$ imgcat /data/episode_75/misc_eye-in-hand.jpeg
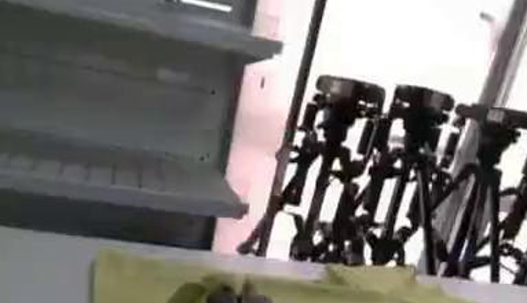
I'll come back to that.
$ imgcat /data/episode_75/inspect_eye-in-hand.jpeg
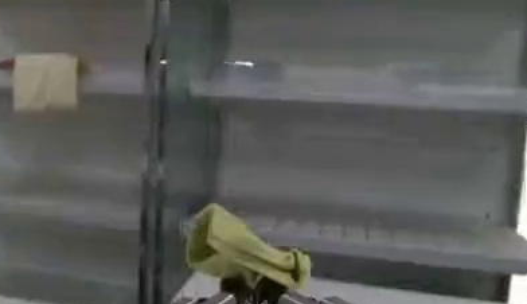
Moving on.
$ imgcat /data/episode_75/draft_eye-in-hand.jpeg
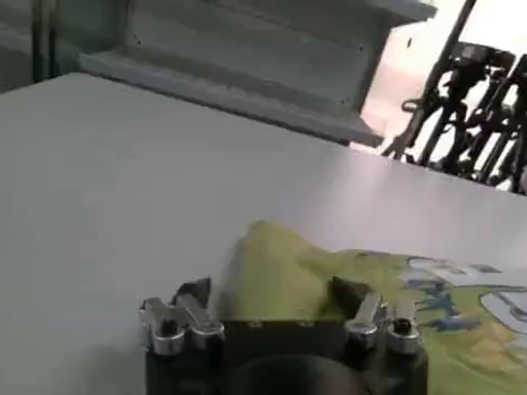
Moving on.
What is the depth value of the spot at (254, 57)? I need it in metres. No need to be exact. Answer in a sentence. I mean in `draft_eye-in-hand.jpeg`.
From the lens, the spot at (254, 57) is about 1.3 m away.
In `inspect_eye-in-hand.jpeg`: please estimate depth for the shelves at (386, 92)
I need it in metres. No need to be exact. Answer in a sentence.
From the lens, the shelves at (386, 92) are about 1.0 m away.
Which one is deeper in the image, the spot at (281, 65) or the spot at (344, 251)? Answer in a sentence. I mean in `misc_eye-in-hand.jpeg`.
Of the pair the spot at (344, 251) and the spot at (281, 65), the one farther out is the spot at (281, 65).
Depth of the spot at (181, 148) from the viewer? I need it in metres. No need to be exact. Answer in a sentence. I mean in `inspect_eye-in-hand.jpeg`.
The estimated depth of the spot at (181, 148) from the camera is 1.2 m.
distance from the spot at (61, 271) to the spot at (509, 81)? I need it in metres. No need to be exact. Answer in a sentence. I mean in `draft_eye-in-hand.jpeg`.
Between the spot at (61, 271) and the spot at (509, 81), the distance is 1.4 m.
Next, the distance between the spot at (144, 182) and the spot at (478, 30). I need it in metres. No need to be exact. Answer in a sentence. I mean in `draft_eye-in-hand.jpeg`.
The actual distance between the spot at (144, 182) and the spot at (478, 30) is close to 1.7 m.
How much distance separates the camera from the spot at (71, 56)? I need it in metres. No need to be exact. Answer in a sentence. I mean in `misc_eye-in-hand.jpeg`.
The z-distance from the camera to the spot at (71, 56) is 1.2 m.
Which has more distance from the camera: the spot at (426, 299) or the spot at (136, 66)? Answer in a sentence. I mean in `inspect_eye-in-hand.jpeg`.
Checking the spot at (136, 66) against the spot at (426, 299), the farther from the camera turns out to be the spot at (136, 66).
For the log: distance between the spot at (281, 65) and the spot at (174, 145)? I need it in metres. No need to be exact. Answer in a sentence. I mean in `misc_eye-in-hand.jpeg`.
In the real scene, the spot at (281, 65) and the spot at (174, 145) are separated by 0.4 m, point to point.
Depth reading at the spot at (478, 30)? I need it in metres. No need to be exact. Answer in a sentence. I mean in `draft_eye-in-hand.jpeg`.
From the lens, the spot at (478, 30) is about 1.5 m away.
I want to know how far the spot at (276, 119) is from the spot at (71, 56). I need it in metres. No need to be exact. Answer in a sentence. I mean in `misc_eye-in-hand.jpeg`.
The estimated distance from the spot at (71, 56) to the spot at (276, 119) is 0.6 m.
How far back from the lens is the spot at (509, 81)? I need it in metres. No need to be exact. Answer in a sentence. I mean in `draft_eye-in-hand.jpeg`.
The picture puts the spot at (509, 81) at a depth of 1.2 m.
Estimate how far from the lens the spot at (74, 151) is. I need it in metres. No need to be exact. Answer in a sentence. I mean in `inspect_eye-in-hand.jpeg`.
Along the camera's viewing axis, the spot at (74, 151) is 1.6 m out.
